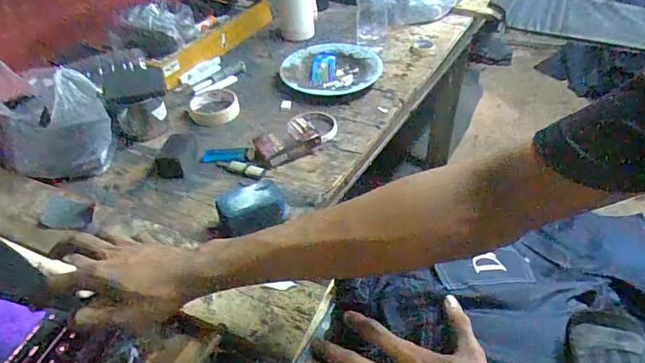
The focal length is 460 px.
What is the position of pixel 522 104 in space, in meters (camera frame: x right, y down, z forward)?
(1.079, -0.413, 2.414)

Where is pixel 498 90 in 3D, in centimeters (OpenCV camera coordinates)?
(95.5, -49.2, 244.2)

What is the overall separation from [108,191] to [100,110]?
0.385 feet

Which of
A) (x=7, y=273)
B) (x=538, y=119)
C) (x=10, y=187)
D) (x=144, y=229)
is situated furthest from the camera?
(x=538, y=119)

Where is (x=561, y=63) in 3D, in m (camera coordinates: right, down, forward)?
(1.324, -0.657, 2.476)

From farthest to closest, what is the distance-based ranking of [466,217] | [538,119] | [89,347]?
[538,119] > [89,347] > [466,217]

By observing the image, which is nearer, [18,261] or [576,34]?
[18,261]

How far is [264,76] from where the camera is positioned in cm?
97.2

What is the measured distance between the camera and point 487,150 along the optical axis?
2195mm

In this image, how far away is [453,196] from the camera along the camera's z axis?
0.385 meters

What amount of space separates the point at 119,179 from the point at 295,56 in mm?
419

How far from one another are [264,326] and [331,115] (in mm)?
429

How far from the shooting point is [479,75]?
245.9cm

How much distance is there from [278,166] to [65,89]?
29.4 centimetres

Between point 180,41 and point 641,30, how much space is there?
97.8cm

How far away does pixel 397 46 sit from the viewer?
1021 mm

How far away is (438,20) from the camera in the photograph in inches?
43.84

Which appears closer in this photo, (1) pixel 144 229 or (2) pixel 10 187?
(1) pixel 144 229

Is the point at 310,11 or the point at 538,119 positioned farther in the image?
the point at 538,119

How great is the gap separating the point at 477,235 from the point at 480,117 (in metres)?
2.060

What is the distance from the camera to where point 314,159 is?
0.729 metres

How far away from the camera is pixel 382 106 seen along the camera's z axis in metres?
0.840

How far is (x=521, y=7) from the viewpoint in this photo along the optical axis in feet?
3.763
